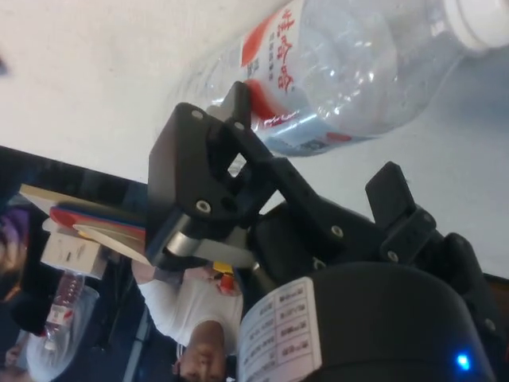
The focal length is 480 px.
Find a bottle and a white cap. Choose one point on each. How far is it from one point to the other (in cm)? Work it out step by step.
Bottle: pixel (71, 284), depth ~ 143.6 cm
White cap: pixel (479, 21), depth ~ 15.5 cm
Difference across the image ~ 68.6 cm
Depth difference = 143.6 - 15.5 = 128.1 cm
Straight-line distance = sqrt(difference across the image**2 + depth difference**2) = sqrt(68.6**2 + 128.1**2) = 145.3 cm
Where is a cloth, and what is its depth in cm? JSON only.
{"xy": [177, 309], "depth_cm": 185.5}
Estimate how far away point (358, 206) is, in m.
0.502
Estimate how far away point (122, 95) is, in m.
0.385
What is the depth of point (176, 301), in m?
1.861
